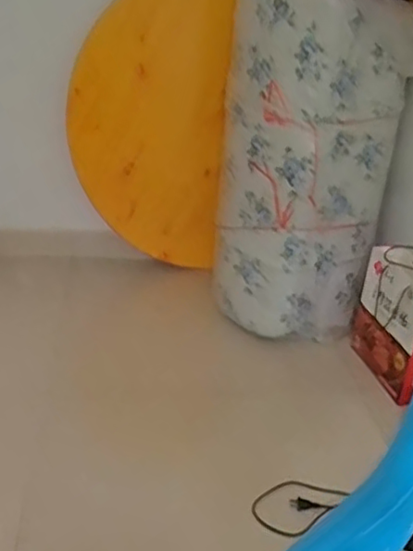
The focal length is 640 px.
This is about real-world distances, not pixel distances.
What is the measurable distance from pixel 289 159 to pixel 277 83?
0.188 m

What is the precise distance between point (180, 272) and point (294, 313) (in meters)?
0.516

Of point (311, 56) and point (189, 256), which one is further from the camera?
point (189, 256)

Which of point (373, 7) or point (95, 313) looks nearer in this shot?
point (373, 7)

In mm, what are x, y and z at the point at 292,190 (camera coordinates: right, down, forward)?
(219, -216, 1645)

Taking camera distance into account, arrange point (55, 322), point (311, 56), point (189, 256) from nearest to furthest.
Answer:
point (311, 56) → point (55, 322) → point (189, 256)

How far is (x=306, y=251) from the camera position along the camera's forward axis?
67.49 inches

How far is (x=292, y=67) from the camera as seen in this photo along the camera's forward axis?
5.120 feet

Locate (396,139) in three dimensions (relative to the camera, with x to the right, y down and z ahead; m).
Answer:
(0.515, -0.367, 1.743)

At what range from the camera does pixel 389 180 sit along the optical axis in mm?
1798

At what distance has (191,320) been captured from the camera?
1.905 meters

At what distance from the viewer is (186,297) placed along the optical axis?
6.496ft

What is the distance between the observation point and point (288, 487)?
4.329 ft

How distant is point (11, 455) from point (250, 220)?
3.932 feet

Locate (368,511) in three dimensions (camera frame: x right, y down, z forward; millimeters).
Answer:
(157, 229, 620)

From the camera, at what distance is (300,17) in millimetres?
1507

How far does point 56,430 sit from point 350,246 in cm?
112.4

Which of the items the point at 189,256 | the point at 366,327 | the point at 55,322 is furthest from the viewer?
the point at 189,256

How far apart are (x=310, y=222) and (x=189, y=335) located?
0.487 meters

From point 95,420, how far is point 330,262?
3.000ft

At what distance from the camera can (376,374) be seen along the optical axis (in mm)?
1643

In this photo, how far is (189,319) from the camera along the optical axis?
1.907m

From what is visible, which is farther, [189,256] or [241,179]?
[189,256]
